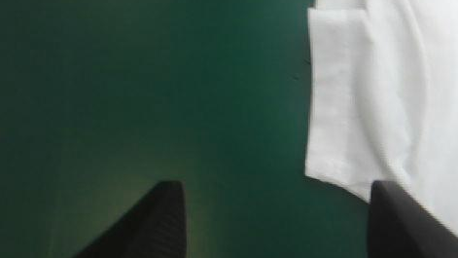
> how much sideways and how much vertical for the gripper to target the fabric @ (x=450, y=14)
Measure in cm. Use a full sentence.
Before approaching the fabric @ (x=450, y=14), the arm must first move 10.4cm right and 1.2cm up.
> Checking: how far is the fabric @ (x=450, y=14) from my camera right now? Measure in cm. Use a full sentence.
The distance between the lens and the fabric @ (x=450, y=14) is 28.6cm.
